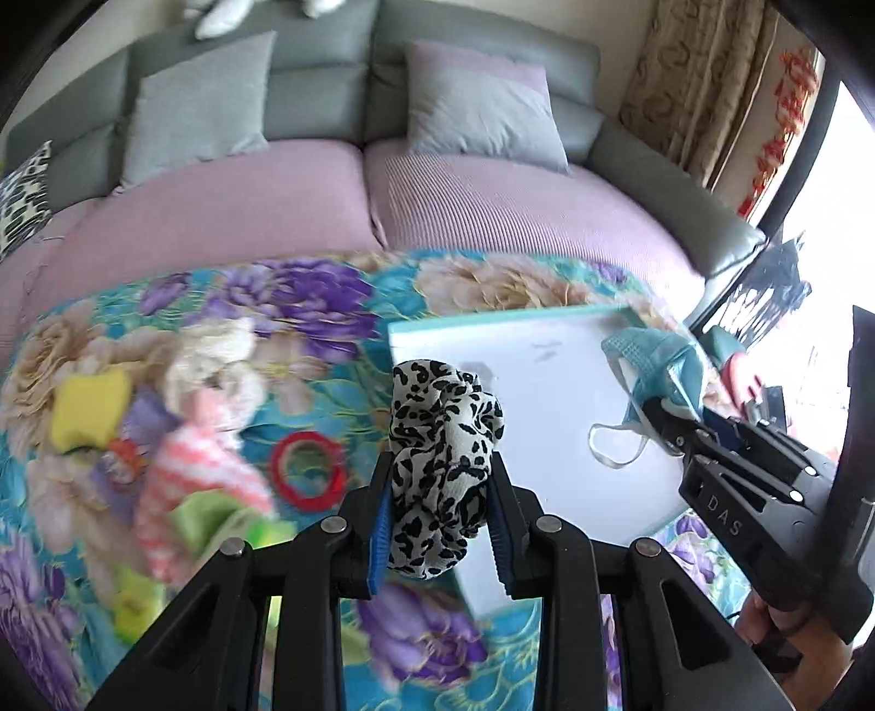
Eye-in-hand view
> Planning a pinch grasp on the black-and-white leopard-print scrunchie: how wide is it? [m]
About 0.030 m across.
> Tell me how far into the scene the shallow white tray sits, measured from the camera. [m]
0.322 m or so.
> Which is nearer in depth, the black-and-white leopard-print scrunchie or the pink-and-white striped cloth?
Pretty sure it's the black-and-white leopard-print scrunchie.
